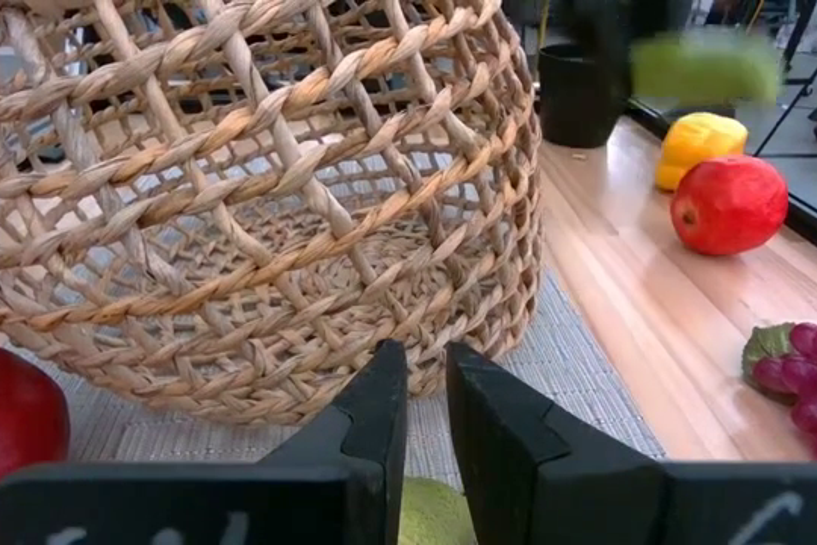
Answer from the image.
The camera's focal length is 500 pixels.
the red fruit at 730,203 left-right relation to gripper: right
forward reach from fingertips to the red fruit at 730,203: 25.1 cm
